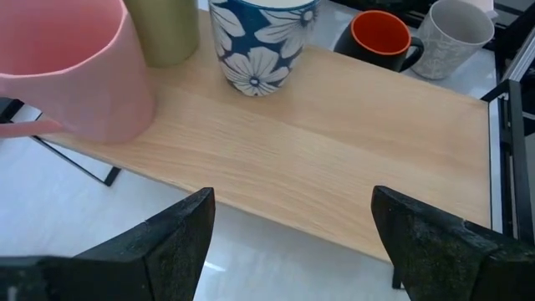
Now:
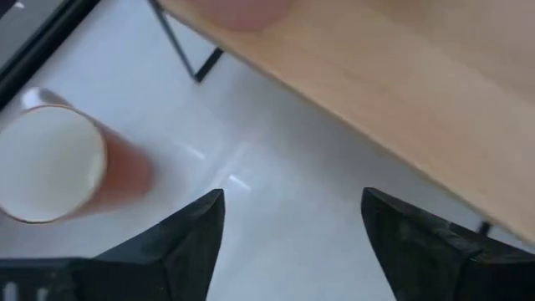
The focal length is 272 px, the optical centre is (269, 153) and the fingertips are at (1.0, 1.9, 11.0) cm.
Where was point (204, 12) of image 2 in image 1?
[78, 136]
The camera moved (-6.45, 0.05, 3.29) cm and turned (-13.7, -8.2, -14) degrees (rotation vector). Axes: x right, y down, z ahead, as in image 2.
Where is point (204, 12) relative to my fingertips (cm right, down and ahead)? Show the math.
In image 1: (78, 136)
Lens distortion: small
Corrected for the turn = (78, 136) rotated by (13.7, 8.2, 14) degrees = (138, 32)
Shift in x = 138 - 204 = -66 px
Pixels from centre = 138 - 269 = -131 px
Depth = (focal length * move right - pixels from centre * move ahead) / shift = (272 * (-6.45) - (-131) * 3.29) / (-66) = (-1754.4 - (-430.99)) / (-66) = -1323.41 / (-66) = 20.1 cm
Right of the camera = (x - centre x) * depth / focal length = (204 - 269) * 20.1 / 272 = -4.8 cm
Down from the camera = (y - centre y) * depth / focal length = (12 - 153) * 20.1 / 272 = -10.4 cm
Offset = (right, down, depth) - fingertips = (-4.8, -10.4, 20.1) - (1.0, 1.9, 11.0) = (-5.8, -12.3, 9.1) cm
Would closing now pinch that exact spot? no
